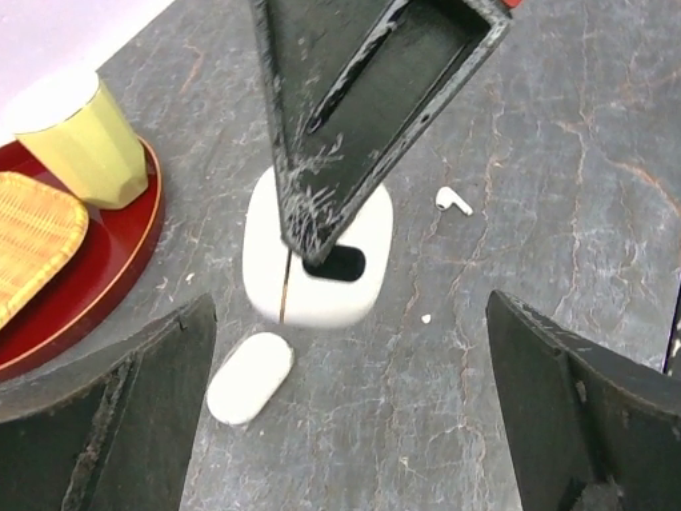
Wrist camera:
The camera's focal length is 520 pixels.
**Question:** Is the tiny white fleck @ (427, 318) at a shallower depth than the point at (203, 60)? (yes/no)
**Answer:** yes

